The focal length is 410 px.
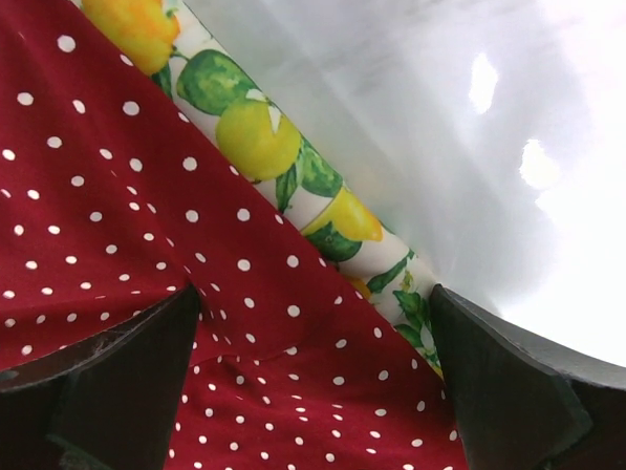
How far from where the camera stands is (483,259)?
0.459ft

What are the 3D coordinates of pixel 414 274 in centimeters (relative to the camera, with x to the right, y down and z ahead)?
(3.3, 1.3, 13.4)

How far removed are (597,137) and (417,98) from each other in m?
0.051

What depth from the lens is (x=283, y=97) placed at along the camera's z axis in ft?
0.416

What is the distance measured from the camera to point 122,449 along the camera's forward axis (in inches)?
3.62

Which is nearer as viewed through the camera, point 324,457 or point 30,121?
point 30,121

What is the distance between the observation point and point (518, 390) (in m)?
0.082

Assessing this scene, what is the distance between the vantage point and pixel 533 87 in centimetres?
11.1

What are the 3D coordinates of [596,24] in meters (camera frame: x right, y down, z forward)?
(0.070, -0.052, 0.100)

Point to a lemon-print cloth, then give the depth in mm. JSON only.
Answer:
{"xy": [268, 146], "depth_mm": 117}

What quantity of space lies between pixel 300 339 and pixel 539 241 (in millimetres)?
84

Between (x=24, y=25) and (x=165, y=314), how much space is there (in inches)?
3.49

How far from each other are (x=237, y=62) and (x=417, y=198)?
7.1 centimetres

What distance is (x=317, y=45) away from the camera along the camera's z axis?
0.117 meters

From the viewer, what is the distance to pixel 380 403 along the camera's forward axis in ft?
0.450

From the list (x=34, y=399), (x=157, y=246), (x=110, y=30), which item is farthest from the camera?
(x=157, y=246)

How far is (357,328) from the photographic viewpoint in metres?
0.128

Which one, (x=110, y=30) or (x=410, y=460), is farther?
(x=410, y=460)
